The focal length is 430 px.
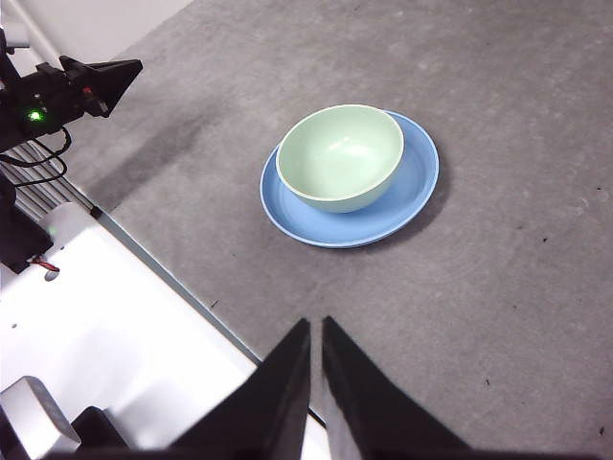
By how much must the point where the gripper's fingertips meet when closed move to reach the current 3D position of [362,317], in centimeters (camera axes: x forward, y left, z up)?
(28.1, -4.4, -5.4)

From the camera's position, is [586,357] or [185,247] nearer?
[586,357]

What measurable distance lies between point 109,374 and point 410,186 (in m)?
0.36

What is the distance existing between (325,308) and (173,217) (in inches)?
9.26

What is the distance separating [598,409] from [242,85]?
580mm

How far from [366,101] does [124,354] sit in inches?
16.43

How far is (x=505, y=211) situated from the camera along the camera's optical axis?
0.43m

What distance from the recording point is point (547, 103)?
0.50 m

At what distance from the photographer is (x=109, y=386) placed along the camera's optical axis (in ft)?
1.39

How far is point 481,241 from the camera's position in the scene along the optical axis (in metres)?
0.42

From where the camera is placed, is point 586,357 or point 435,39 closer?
point 586,357

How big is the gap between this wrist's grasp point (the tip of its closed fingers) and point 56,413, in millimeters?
288

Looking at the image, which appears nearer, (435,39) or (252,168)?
(252,168)

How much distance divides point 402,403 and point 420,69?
57.7 centimetres

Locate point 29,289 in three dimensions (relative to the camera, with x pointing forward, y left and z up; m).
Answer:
(0.515, 0.338, -0.073)

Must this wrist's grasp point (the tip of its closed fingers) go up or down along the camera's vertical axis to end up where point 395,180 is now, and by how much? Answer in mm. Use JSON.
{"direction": "up", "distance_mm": 83}

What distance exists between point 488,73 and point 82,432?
59.1 cm

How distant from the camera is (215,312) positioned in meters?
0.44

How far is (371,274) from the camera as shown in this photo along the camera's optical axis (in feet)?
1.40

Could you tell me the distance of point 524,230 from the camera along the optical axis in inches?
16.40

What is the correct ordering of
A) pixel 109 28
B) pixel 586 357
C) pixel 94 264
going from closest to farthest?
pixel 586 357 < pixel 94 264 < pixel 109 28

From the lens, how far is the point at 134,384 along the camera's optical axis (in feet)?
1.37

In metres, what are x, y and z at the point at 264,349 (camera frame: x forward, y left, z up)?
(0.409, 0.047, -0.114)

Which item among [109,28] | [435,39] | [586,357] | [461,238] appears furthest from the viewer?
[109,28]

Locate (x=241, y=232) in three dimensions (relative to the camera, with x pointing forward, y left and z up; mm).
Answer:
(496, 83, -4)

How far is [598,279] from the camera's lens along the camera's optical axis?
14.79 inches

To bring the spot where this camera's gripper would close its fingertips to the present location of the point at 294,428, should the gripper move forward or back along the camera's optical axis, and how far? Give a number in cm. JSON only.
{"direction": "back", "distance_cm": 3.2}
